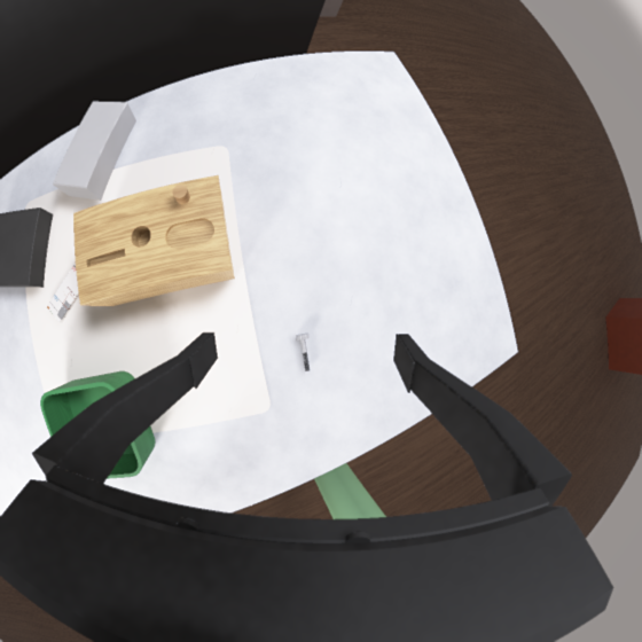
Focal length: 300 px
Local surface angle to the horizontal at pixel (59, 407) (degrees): 90 degrees
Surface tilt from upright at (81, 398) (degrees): 90 degrees
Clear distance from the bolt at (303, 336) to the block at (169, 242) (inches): 3.5in
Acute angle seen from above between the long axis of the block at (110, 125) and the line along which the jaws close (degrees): 77 degrees
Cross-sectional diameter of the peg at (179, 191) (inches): 0.5in
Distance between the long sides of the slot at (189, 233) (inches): 0.9in
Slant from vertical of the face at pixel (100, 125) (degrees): 90 degrees
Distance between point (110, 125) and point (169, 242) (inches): 7.0in
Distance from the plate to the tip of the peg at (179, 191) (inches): 0.6in
